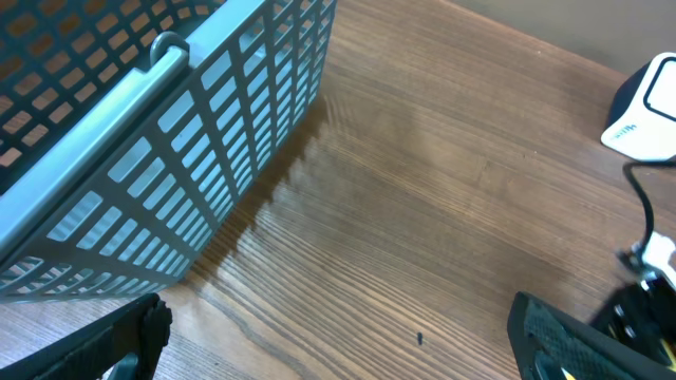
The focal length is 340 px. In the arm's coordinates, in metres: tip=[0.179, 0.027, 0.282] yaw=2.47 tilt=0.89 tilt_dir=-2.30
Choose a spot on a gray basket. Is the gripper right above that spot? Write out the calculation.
Gray basket: at (116, 209)
Going straight down, the gripper lands at: (313, 338)
Offset right in the picture ≈ -0.121 m
Offset up in the picture ≈ 0.062 m
Picture right, in the arm's axes = (cos(yaw), sin(yaw)) = (cos(2.47), sin(2.47)) = (-0.783, 0.622)
Picture up, in the arm's axes = (-sin(yaw), cos(yaw)) = (-0.622, -0.783)
Move = offset right × picture right + offset up × picture up = -0.121 × (-0.783, 0.622) + 0.062 × (-0.622, -0.783) = (0.056, -0.124) m
New position = tip + move = (0.179, 0.027) + (0.056, -0.124) = (0.235, -0.097) m
Length of the move = √(0.056² + (-0.124)²) = 0.136 m
Lined up (within 0.02 m)? 0.136 ≥ 0.02, so no
